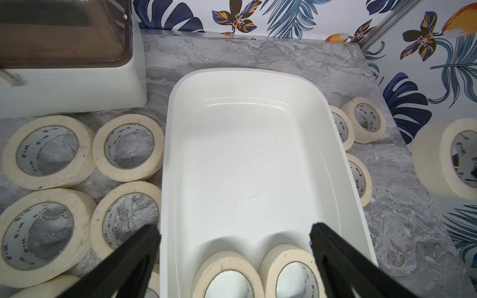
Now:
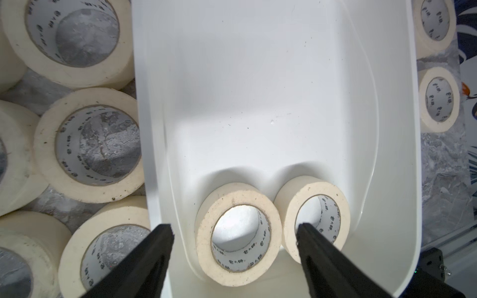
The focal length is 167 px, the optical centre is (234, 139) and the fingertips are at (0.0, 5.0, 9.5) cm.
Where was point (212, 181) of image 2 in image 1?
[207, 250]
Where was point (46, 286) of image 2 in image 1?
out of view
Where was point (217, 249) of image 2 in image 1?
out of view
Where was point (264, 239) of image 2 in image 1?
out of view
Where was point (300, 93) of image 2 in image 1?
[274, 174]
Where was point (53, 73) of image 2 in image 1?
[112, 174]
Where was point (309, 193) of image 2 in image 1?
[285, 260]
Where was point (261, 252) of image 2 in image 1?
out of view
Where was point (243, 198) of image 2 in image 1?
[229, 264]
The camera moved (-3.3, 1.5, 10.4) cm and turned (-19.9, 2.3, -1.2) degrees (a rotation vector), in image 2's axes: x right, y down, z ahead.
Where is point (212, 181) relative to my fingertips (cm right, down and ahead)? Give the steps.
Same point in image 1: (207, 250)
Lens distortion: small
With the camera's turn undone = (207, 250) rotated by (19.9, -2.3, 1.2) degrees = (203, 180)
Disparity in x = 203 - 212 = -9 px, too small to triangulate
Depth ≈ 23.9 cm
Right of the camera ≈ -3.1 cm
Down from the camera ≈ 5.6 cm
Offset = (right, down, depth) - fingertips = (-3.1, 5.6, 23.9) - (0.0, 5.0, 9.5) = (-3.1, 0.6, 14.4) cm
Would the fingertips close on that exact spot? no
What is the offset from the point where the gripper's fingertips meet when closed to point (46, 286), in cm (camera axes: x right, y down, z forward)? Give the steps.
Same point in image 1: out of view, so can't triangulate
Depth ≈ 16.3 cm
Right of the camera ≈ -18.4 cm
Down from the camera ≈ 13.5 cm
Offset = (right, down, depth) - fingertips = (-18.4, 13.5, 16.3) - (0.0, 5.0, 9.5) = (-18.4, 8.5, 6.8) cm
Would the fingertips close on that exact spot? no
